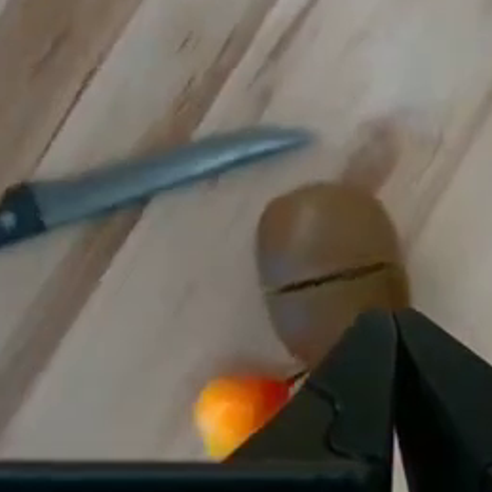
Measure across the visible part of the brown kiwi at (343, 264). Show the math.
Actual span: about 4.9 cm
Opposite edges: (262, 292), (399, 246)
Span in pixels = sqrt((399 - 262)^2 + (292 - 246)^2) = 145 px
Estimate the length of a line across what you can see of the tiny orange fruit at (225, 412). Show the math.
Actual span: about 3.2 cm
Opposite edges: (200, 435), (268, 374)
Span in pixels = sqrt((268 - 200)^2 + (435 - 374)^2) = 91 px
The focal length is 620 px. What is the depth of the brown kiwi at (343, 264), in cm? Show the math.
Depth = focal length * actual span / span in pixels = 620 * 4.9 / 145 = 21.0 cm
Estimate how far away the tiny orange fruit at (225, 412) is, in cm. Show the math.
Depth = focal length * actual span / span in pixels = 620 * 3.2 / 91 = 21.8 cm
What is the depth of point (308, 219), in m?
0.206
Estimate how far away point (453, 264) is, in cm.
24.8
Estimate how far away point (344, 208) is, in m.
0.207
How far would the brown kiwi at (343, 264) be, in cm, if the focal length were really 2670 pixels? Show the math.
Depth = focal length * actual span / span in pixels = 2670 * 4.9 / 145 = 90.2 cm
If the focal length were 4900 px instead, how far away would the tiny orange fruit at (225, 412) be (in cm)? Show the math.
Depth = focal length * actual span / span in pixels = 4900 * 3.2 / 91 = 172.3 cm
